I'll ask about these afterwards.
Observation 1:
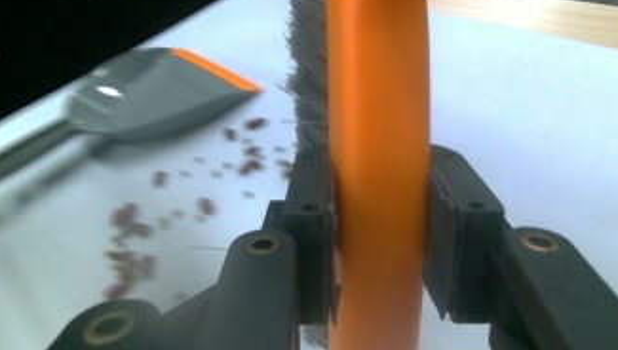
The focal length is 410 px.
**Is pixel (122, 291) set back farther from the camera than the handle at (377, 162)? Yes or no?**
Yes.

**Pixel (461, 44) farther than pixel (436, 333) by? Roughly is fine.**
6 inches.

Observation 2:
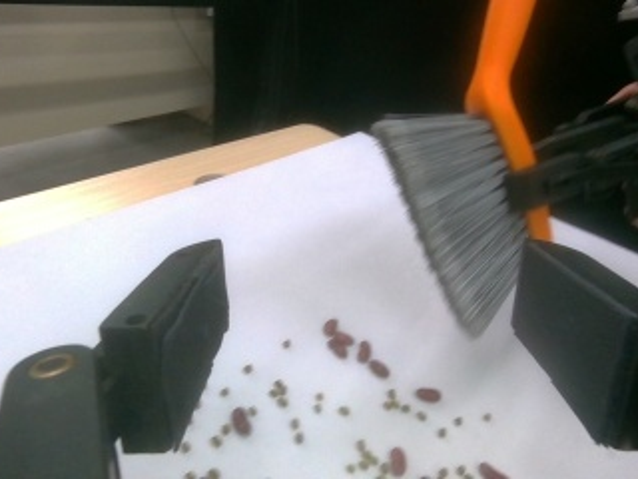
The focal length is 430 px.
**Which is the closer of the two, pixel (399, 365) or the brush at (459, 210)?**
The brush at (459, 210).

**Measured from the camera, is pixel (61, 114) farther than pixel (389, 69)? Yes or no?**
Yes.

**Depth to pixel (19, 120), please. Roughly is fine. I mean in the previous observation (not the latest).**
19 inches.

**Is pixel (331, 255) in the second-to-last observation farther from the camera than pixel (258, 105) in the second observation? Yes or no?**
No.

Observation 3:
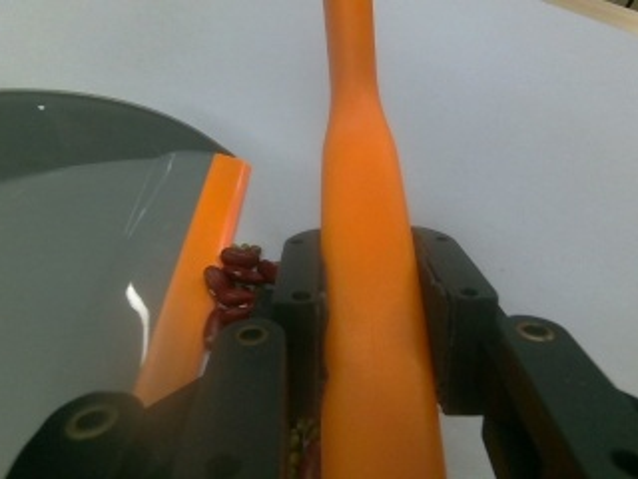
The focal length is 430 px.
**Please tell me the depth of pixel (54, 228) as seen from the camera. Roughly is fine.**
7 inches.

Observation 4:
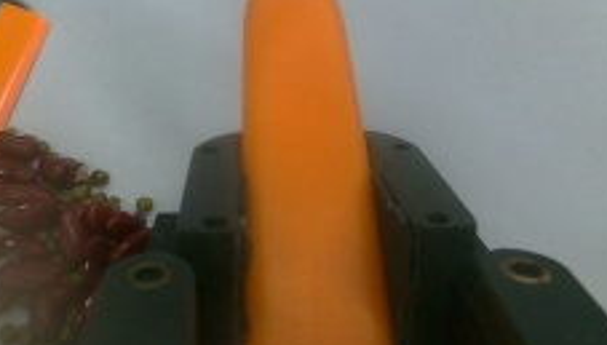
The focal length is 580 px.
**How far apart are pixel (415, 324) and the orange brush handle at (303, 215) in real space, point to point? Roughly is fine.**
1 inch.

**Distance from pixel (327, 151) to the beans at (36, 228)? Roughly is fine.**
4 inches.

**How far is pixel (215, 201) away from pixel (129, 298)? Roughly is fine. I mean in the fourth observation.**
1 inch.

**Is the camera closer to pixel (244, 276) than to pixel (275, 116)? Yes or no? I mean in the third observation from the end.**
Yes.

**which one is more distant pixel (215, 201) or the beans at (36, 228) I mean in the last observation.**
The beans at (36, 228).

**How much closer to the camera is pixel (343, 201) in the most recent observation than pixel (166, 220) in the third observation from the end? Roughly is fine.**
12 inches.

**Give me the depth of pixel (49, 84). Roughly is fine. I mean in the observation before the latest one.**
9 inches.

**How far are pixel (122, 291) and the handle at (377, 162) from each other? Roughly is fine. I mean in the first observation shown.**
10 inches.

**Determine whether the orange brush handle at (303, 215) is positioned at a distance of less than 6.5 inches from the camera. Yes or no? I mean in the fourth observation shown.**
Yes.

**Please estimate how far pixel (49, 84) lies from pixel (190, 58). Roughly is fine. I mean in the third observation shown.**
3 inches.

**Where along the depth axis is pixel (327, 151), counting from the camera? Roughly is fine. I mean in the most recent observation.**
4 inches.

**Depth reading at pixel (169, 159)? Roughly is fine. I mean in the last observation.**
7 inches.

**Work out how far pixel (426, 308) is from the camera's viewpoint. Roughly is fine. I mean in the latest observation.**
3 inches.

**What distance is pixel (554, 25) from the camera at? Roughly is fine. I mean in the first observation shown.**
15 inches.

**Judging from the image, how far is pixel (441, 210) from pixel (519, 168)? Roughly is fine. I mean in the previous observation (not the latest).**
2 inches.

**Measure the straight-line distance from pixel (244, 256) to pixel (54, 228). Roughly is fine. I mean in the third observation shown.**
3 inches.

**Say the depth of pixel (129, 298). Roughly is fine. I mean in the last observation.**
3 inches.

